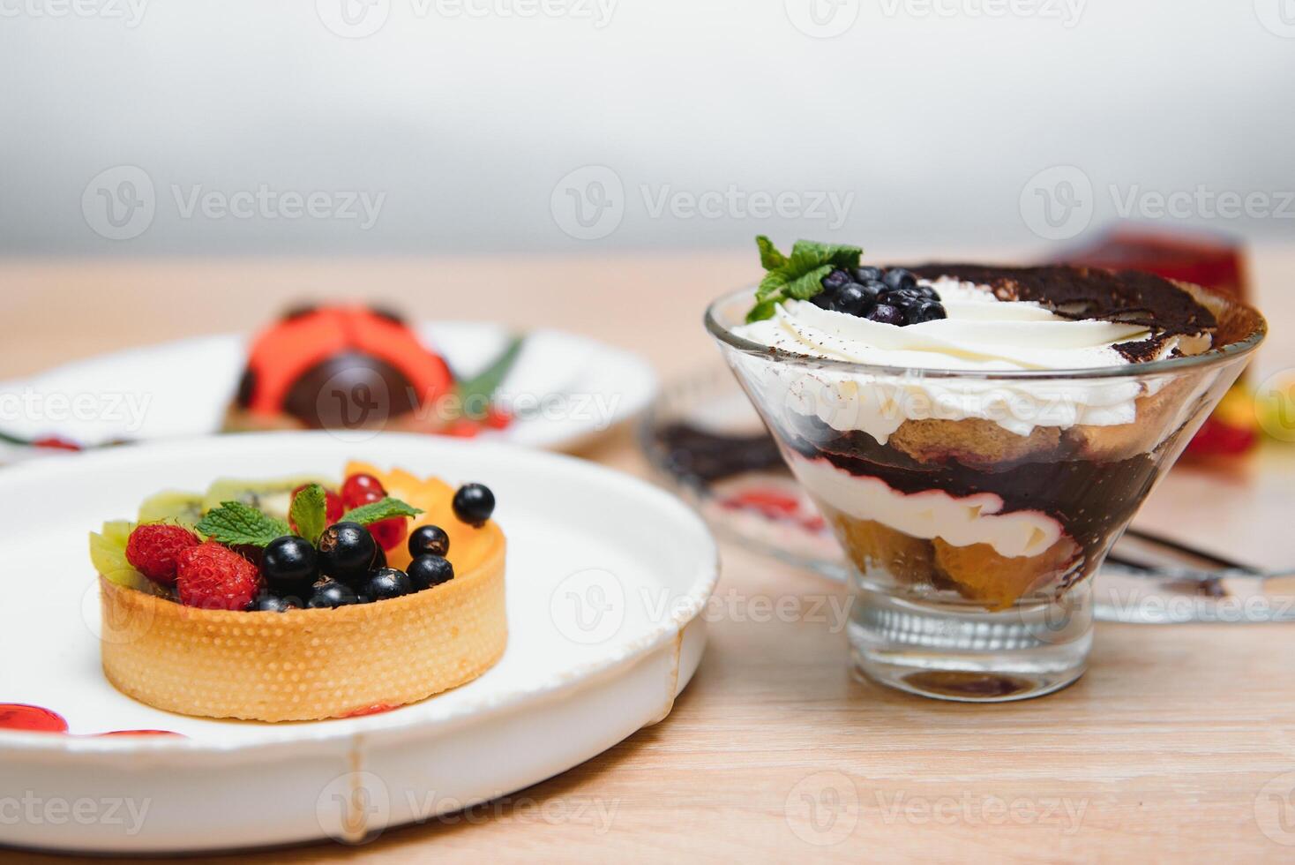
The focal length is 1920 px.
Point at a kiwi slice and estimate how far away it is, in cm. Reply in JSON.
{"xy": [259, 492], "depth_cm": 46.8}
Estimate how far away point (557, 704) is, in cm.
38.5
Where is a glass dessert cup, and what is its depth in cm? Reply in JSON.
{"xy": [978, 492], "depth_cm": 39.8}
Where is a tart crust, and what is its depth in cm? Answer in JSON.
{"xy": [306, 648], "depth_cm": 40.5}
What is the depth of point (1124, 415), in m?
0.390
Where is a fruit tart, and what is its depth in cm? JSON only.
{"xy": [303, 595], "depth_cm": 41.2}
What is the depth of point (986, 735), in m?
0.411
